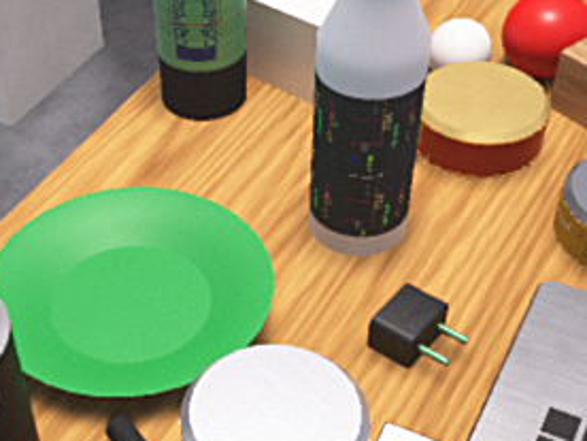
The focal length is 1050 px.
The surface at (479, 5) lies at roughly 83.4 cm from the camera.
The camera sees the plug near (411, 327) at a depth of 55.5 cm.
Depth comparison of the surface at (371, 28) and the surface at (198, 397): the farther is the surface at (371, 28).
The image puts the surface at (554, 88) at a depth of 72.8 cm.
